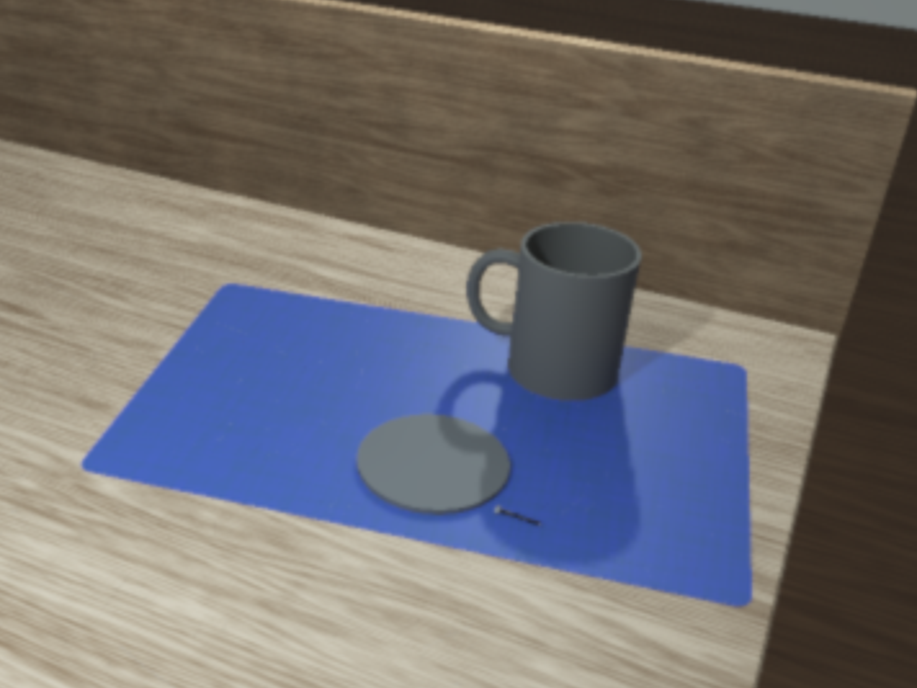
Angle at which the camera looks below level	32 deg
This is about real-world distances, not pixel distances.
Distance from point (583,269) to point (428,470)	20.4 cm
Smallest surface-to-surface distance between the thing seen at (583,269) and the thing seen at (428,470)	6.2 cm
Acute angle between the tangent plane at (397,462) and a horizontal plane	0 deg
